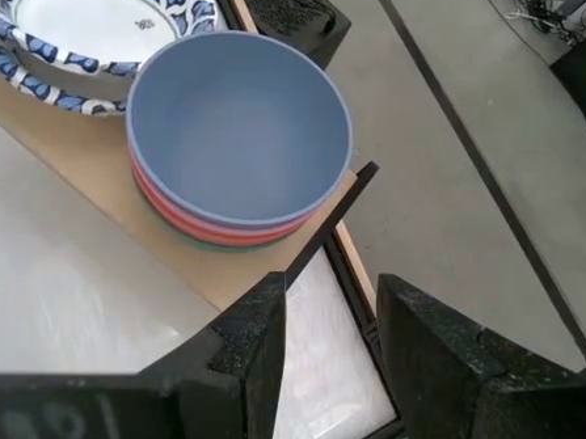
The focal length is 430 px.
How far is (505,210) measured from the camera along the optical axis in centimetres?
187.8

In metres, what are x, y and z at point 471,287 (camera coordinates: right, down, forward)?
(0.707, 0.270, 1.666)

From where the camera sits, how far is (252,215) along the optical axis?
0.313 metres

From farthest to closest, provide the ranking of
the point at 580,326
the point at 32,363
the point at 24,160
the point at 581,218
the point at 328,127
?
the point at 581,218
the point at 580,326
the point at 24,160
the point at 32,363
the point at 328,127

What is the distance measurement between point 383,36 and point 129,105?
80.25 inches

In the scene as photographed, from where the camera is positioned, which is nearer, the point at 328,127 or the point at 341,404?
the point at 328,127

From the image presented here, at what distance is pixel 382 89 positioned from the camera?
1902mm

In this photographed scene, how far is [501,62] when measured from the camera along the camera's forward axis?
2.268 meters

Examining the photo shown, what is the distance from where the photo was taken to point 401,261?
1.607 metres

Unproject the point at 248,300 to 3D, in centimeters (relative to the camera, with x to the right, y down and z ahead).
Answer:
(-0.9, 1.7, 8.7)

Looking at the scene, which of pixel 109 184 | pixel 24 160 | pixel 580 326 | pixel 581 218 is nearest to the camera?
pixel 109 184

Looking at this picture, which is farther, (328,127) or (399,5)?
(399,5)

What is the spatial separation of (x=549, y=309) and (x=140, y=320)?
1808mm

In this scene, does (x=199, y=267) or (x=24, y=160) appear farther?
(x=24, y=160)

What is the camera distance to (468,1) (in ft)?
7.831

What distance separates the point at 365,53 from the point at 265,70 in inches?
71.03

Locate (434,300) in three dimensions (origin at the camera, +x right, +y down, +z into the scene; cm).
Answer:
(2.9, 1.7, 8.6)

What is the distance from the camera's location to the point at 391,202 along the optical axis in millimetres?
1693

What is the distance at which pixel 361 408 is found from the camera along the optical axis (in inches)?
20.10

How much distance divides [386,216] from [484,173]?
1.992ft

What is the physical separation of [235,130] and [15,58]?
0.568 ft

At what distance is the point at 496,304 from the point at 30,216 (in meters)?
1.669

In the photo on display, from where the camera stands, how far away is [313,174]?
12.01 inches
